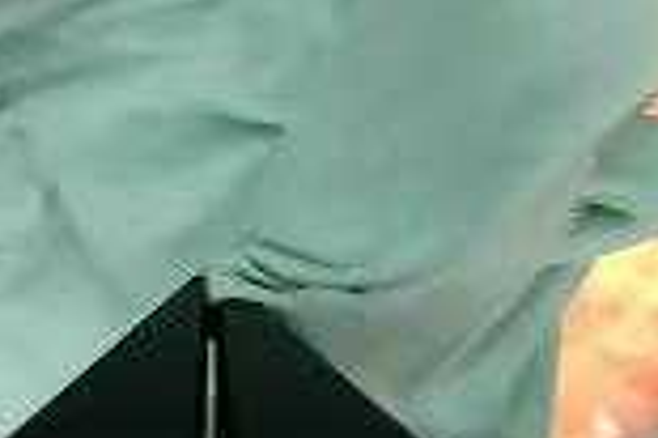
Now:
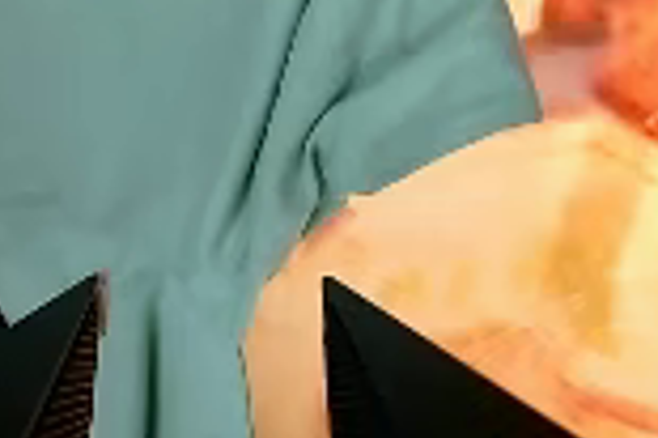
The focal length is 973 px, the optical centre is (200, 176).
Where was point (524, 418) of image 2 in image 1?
on the gripper
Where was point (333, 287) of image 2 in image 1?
on the gripper
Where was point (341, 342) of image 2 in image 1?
on the gripper
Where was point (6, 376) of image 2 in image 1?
on the gripper
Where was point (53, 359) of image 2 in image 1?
on the gripper
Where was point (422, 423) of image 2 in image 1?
on the gripper
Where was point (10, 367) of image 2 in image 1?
on the gripper
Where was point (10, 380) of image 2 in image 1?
on the gripper
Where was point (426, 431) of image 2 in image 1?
on the gripper
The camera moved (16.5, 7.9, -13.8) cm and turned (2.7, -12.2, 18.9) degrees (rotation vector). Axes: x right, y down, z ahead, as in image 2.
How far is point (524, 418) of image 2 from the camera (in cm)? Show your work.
In image 1: it moves with the camera, so can't triangulate
Depth by eye ≈ 13.6 cm
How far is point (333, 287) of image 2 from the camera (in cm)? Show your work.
In image 1: it moves with the camera, so can't triangulate
Depth by eye ≈ 19.3 cm
